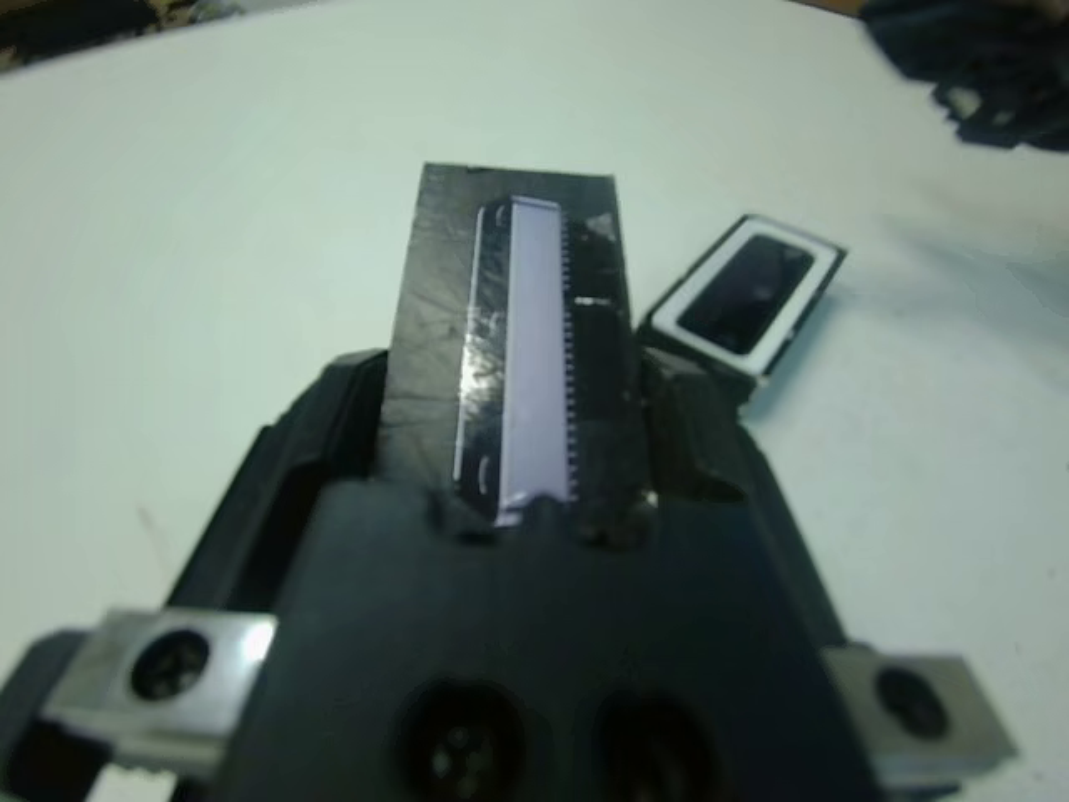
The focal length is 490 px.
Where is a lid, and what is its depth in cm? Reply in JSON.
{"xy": [515, 343], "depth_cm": 9.8}
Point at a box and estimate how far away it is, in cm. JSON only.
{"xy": [747, 296], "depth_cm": 19.2}
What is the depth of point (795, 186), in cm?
29.3
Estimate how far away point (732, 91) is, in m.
0.40
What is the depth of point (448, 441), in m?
0.09
